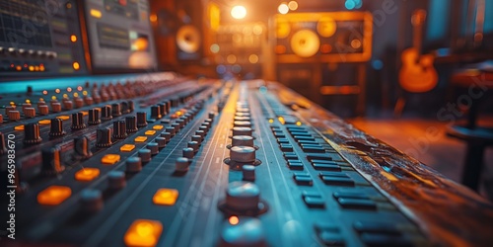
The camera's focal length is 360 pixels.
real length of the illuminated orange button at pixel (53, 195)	1.7 cm.
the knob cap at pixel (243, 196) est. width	1.7 cm.
